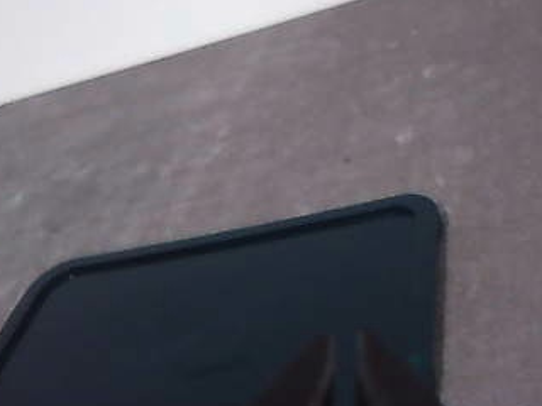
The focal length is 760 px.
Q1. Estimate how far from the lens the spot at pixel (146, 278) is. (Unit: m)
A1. That's 0.463 metres.

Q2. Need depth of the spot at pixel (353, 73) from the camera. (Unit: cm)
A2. The depth is 60.0 centimetres.

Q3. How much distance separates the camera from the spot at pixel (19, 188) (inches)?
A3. The depth is 25.9 inches.

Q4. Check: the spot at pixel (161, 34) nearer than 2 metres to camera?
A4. Yes

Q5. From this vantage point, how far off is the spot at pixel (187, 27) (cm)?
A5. I'd estimate 78.0 centimetres.

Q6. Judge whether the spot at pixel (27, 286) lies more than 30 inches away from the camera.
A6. No

